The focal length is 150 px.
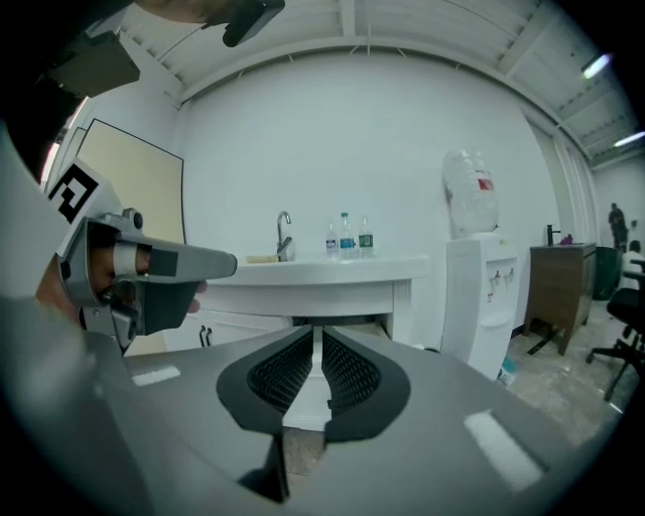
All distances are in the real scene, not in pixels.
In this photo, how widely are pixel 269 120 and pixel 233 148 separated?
0.336m

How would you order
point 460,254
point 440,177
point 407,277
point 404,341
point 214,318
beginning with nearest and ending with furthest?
point 407,277
point 404,341
point 214,318
point 460,254
point 440,177

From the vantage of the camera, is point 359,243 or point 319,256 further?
point 319,256

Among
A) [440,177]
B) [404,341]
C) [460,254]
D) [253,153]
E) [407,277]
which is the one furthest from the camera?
[253,153]

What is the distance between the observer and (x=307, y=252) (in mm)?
820

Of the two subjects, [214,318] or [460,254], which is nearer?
[214,318]

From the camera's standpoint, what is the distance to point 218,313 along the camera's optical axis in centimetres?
42.0

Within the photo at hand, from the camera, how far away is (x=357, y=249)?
0.652m

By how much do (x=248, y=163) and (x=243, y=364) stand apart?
1.150 m

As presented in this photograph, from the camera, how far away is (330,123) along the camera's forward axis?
795 millimetres

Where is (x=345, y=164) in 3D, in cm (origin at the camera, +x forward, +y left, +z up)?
(78.7, -12.4, 51.9)

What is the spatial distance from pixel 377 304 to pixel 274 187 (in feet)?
2.740

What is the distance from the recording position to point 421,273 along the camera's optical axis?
0.304 meters

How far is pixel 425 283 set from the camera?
740 mm

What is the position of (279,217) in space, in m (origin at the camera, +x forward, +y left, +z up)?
(0.747, 0.222, 0.197)

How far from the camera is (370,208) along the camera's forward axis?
77.4 cm

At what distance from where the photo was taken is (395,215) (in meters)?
0.757

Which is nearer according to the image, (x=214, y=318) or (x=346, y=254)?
(x=214, y=318)

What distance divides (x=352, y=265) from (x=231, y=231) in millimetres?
887

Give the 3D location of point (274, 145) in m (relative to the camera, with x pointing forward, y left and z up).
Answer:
(0.844, 0.318, 0.720)

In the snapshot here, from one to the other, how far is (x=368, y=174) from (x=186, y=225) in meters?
1.361

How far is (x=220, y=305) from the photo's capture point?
0.412 meters

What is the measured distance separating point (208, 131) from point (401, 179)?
1.642 metres
